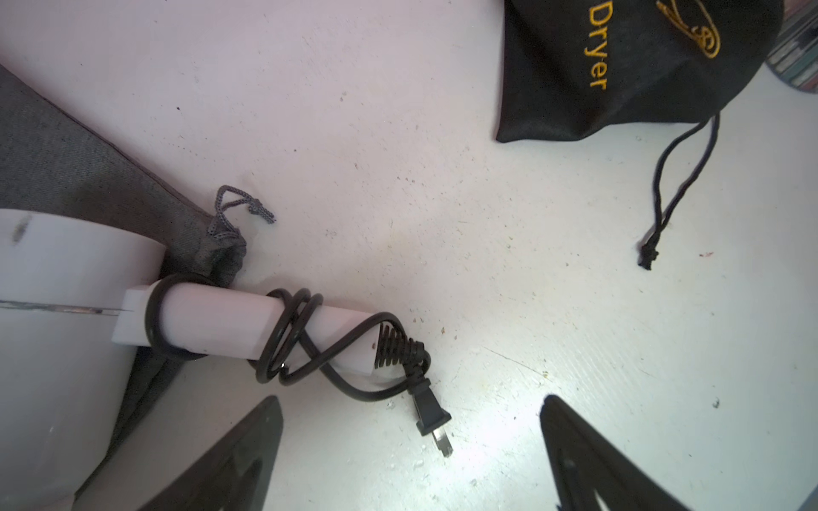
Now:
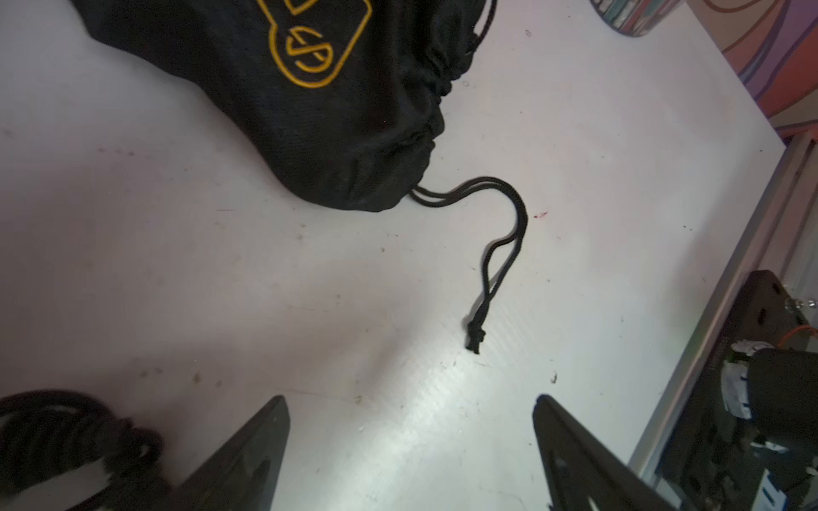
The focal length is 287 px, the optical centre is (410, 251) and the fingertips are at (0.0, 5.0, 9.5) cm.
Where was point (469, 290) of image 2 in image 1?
[636, 308]
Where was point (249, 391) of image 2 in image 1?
[473, 348]
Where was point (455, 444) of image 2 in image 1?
[620, 433]
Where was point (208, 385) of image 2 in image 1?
[449, 337]
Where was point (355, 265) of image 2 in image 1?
[546, 272]
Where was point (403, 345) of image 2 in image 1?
[580, 341]
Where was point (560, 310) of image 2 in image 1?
[724, 342]
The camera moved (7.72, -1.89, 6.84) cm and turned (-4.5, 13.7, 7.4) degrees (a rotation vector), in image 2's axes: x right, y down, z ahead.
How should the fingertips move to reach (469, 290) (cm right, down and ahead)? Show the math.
In image 1: (636, 308)
Lens distortion: small
Without the rotation = (636, 308) rotated by (4.5, -13.7, -7.4) degrees = (543, 258)
Parallax in x = 543 - 469 = 74 px
Pixels from centre = 543 - 410 = 133 px
Depth = (focal length * move right - pixels from centre * move ahead) / parallax = (287 * 7.72 - 133 * 6.84) / 74 = (2215.64 - 909.72) / 74 = 1305.92 / 74 = 17.6 cm
Right of the camera = (x - centre x) * depth / focal length = (469 - 410) * 17.6 / 287 = 3.6 cm
Down from the camera = (y - centre y) * depth / focal length = (290 - 251) * 17.6 / 287 = 2.4 cm
From the fingertips = (right, down, depth) - fingertips = (3.6, 2.4, 17.6) - (0.0, 5.0, 9.5) = (3.6, -2.6, 8.1) cm
Would the fingertips close on that exact spot? no
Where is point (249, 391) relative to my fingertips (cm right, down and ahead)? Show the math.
In image 1: (473, 348)
Lens distortion: small
Without the rotation = (473, 348) rotated by (4.5, -13.7, -7.4) degrees = (413, 317)
Parallax in x = 413 - 249 = 164 px
Pixels from centre = 413 - 410 = 3 px
Depth = (focal length * move right - pixels from centre * move ahead) / parallax = (287 * 7.72 - 3 * 6.84) / 164 = (2215.64 - 20.52) / 164 = 2195.12 / 164 = 13.4 cm
Right of the camera ≈ -7.5 cm
Down from the camera ≈ 6.2 cm
From the fingertips = (right, down, depth) - fingertips = (-7.5, 6.2, 13.4) - (0.0, 5.0, 9.5) = (-7.5, 1.2, 3.9) cm
Would the fingertips close on that exact spot? no
